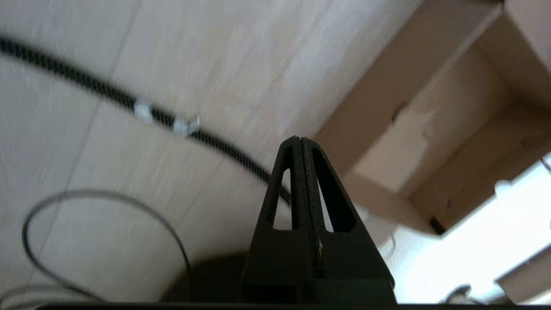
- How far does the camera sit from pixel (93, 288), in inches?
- about 25.8 inches
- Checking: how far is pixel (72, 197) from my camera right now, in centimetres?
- about 49.4 centimetres
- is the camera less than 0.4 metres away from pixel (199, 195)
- no
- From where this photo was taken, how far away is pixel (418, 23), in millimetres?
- about 394 millimetres
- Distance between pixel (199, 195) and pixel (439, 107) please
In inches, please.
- about 19.3 inches
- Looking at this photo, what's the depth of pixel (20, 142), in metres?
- about 0.418 metres
